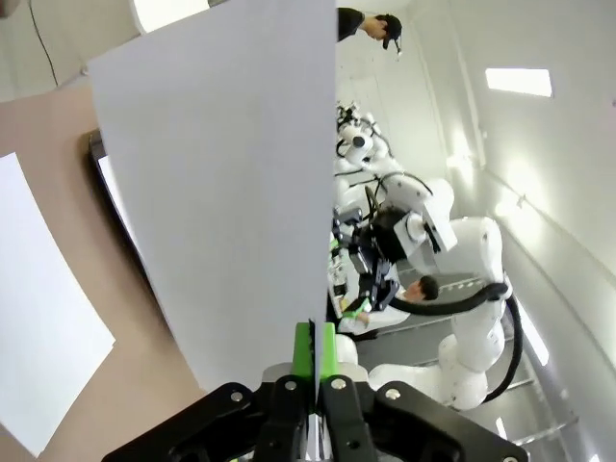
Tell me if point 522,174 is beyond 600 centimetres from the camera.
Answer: no
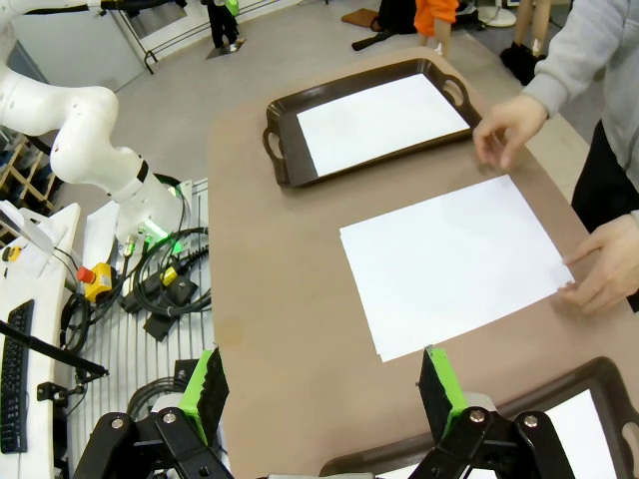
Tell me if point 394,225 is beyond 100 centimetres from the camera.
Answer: no
